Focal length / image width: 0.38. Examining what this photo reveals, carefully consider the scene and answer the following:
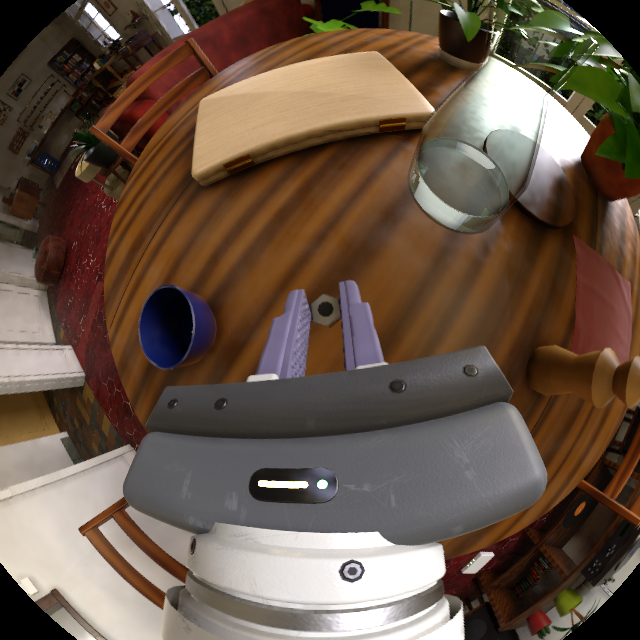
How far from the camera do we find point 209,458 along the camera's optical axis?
4.9 cm

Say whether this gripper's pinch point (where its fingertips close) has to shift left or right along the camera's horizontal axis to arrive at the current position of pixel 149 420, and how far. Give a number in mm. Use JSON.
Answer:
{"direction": "left", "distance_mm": 60}

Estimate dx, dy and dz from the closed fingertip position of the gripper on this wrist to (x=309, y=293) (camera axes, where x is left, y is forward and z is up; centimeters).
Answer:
(1.3, 8.6, 1.3)

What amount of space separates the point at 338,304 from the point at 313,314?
0.055 ft

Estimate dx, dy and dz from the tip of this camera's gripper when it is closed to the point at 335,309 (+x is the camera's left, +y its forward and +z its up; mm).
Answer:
(-7, -3, -7)

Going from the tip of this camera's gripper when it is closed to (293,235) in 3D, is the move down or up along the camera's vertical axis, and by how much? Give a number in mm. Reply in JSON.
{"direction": "up", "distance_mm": 77}

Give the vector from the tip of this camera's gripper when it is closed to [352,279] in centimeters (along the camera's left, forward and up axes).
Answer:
(-2.9, 8.1, 2.6)

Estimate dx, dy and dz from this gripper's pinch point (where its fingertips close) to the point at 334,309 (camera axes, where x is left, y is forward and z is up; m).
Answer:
(-0.006, -0.003, -0.007)

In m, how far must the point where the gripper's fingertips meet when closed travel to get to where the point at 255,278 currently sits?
0.124

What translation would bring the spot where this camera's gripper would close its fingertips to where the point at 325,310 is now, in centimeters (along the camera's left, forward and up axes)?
(-0.1, -0.3, -0.7)

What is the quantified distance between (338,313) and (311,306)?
1.8 cm

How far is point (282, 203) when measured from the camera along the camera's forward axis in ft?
0.825

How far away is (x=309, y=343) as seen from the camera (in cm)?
23.5

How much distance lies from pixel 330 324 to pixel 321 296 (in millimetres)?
19

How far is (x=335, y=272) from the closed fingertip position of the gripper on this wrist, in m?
0.091

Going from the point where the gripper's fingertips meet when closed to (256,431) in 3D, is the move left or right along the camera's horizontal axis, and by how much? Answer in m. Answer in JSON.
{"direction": "left", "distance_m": 0.019}

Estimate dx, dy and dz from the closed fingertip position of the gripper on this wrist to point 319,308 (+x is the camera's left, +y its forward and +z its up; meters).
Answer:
(0.003, -0.002, -0.006)

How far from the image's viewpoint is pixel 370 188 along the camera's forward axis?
0.779 feet

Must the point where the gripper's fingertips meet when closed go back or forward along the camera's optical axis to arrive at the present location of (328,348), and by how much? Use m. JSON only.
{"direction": "forward", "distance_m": 0.079}

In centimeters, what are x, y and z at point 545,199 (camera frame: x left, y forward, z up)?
(-29.6, 19.0, 15.8)
